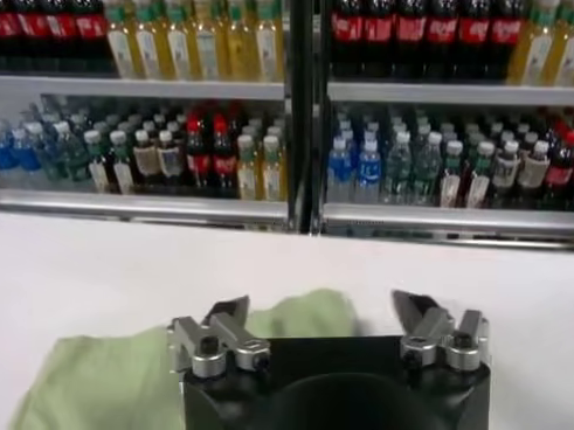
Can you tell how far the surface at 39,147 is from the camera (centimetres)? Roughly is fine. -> 112 cm
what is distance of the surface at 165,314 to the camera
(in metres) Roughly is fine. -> 0.24 m
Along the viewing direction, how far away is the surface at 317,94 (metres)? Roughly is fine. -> 0.87 m
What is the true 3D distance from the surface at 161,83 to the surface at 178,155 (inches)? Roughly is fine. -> 8 in
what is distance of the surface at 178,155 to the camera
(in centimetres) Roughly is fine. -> 109 cm
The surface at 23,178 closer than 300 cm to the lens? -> yes
